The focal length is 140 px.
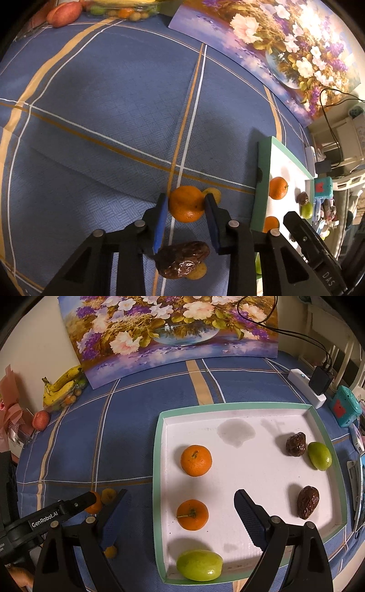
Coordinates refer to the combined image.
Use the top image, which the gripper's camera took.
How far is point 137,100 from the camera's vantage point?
0.14m

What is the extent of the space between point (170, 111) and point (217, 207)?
0.378 ft

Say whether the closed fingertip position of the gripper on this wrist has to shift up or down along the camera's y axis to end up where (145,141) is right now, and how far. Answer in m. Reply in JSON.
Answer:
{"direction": "up", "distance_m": 0.054}

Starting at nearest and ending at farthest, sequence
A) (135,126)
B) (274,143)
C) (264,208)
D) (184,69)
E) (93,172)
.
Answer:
(93,172) < (135,126) < (264,208) < (184,69) < (274,143)

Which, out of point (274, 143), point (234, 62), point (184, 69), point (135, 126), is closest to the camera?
point (135, 126)

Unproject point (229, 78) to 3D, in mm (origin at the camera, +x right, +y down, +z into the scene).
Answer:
(86, -156, 224)

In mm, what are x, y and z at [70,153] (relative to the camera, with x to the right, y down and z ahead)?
(-107, -6, 99)

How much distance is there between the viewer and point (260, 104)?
0.821ft

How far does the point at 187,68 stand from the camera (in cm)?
18.3

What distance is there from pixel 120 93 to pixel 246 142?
187mm

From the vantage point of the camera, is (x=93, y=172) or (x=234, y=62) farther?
(x=234, y=62)

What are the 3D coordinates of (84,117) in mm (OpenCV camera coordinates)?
(-102, -43, 111)

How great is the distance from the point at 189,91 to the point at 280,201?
25.5 cm

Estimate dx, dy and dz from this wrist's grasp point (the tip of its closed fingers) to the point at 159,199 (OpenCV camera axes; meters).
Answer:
(-0.019, -0.004, -0.025)

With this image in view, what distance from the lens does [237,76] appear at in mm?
242

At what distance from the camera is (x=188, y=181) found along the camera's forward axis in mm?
147

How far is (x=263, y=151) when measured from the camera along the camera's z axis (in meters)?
0.20

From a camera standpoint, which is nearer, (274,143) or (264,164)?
(264,164)

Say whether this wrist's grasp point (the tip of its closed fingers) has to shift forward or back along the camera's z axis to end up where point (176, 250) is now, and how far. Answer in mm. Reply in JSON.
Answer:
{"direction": "back", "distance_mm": 29}

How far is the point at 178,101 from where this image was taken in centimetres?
16.2

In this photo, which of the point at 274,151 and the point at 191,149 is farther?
the point at 274,151

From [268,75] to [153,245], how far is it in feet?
1.38

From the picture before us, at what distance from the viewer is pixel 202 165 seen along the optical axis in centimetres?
15.8

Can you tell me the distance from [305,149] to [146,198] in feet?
1.74

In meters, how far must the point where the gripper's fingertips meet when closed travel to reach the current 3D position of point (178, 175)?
0.02

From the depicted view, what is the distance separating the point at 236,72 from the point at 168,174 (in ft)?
0.86

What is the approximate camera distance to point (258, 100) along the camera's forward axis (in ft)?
0.83
